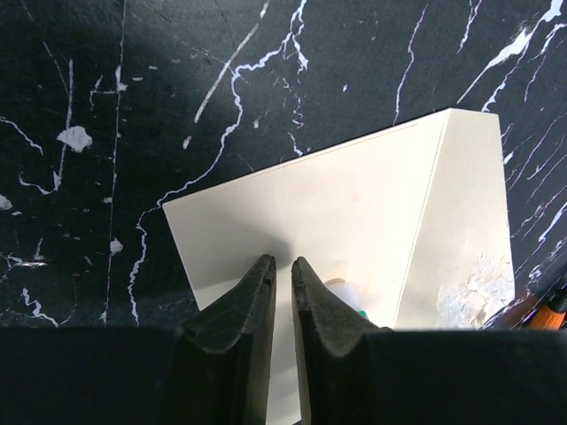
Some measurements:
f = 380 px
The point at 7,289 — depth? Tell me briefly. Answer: Depth: 10.5 cm.
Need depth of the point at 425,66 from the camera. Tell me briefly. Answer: The depth is 12.6 cm.
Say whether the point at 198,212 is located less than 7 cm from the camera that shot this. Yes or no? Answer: no
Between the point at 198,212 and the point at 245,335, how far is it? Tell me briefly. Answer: Somewhere around 5.5 cm.
